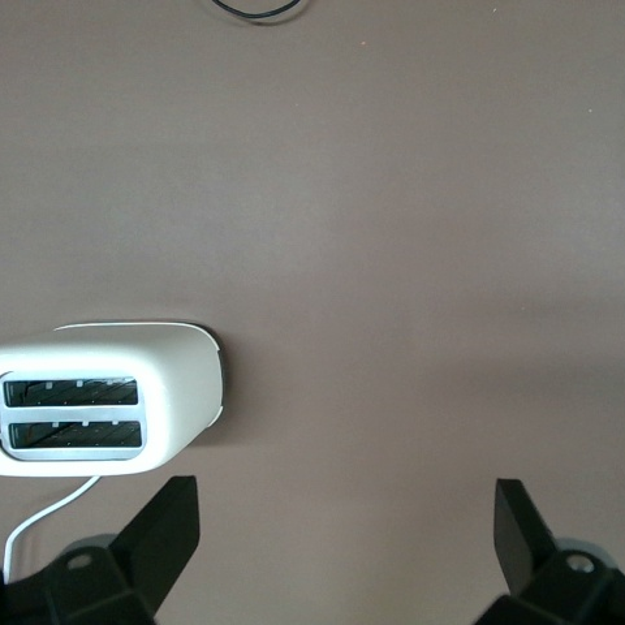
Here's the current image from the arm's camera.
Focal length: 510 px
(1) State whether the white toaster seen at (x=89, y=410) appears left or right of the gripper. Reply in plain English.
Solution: Going by the photo, left.
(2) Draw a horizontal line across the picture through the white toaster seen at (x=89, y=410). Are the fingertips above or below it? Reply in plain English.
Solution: In the picture, the fingertips are below the white toaster seen at (x=89, y=410).
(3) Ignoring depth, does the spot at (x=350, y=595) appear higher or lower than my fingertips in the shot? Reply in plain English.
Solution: In the shot, the spot at (x=350, y=595) appears lower than the fingertips.
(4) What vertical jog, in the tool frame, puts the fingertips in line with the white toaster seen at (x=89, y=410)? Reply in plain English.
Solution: Go 58 mm down.
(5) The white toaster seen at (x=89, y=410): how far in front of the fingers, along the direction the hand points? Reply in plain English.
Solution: That'd be 324 mm.
